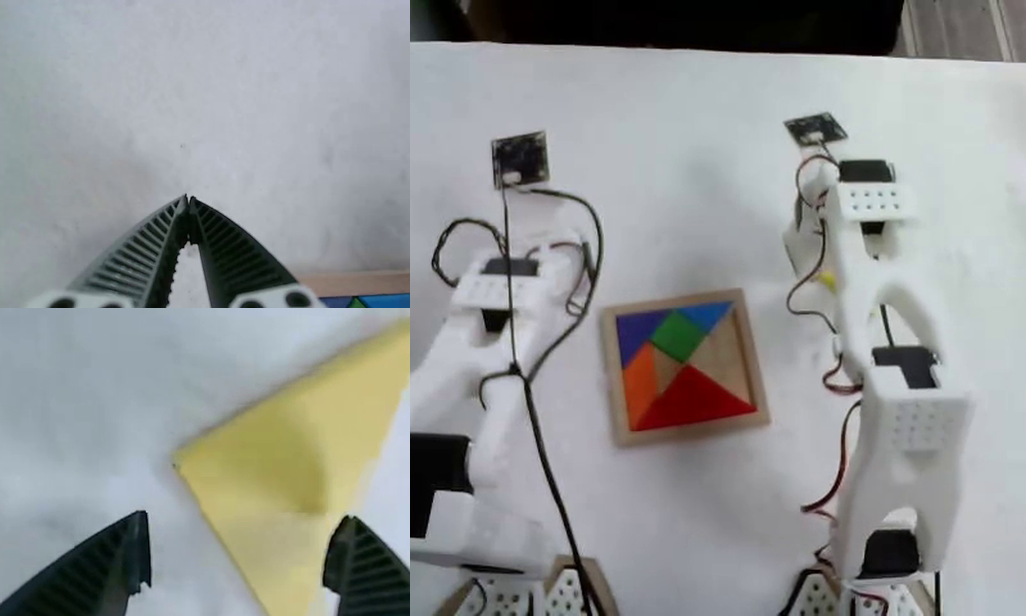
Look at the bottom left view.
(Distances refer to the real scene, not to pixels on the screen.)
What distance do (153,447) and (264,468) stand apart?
0.111 ft

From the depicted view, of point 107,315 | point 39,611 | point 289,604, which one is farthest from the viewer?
point 289,604

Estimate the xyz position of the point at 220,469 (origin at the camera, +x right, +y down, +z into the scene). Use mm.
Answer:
(5, 2, 151)

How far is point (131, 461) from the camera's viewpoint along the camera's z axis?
144 millimetres

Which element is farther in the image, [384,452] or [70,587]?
[384,452]

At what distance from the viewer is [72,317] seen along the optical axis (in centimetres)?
13.0

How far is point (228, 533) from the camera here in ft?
0.520

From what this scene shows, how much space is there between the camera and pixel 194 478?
15.1 cm

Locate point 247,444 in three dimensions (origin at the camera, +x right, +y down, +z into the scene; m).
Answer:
(0.012, -0.005, 0.149)

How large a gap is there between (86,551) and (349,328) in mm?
89

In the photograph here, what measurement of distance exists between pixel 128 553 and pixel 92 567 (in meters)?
0.013

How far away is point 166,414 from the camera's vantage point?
0.140 metres

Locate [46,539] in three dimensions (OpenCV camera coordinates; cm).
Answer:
(-4.7, 2.3, 15.0)

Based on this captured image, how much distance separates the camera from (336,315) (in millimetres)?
138

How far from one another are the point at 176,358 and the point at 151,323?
11 mm

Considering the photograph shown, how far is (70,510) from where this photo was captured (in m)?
0.148

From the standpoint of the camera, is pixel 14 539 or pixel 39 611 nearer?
pixel 39 611

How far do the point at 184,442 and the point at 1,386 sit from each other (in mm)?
53

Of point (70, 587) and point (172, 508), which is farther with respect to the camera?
point (172, 508)

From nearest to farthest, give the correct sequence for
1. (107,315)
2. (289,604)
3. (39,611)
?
(39,611) < (107,315) < (289,604)

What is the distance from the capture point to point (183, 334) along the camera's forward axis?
0.441ft

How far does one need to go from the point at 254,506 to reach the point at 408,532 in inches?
1.87

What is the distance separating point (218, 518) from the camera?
156 millimetres
